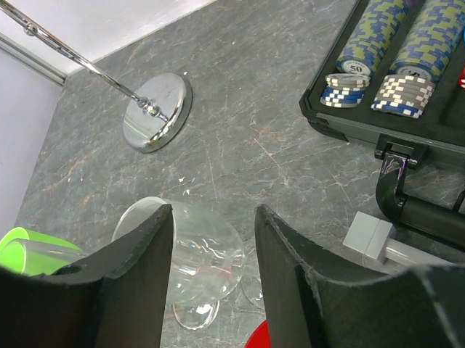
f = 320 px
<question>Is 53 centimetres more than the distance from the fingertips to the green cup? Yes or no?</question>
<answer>Yes</answer>
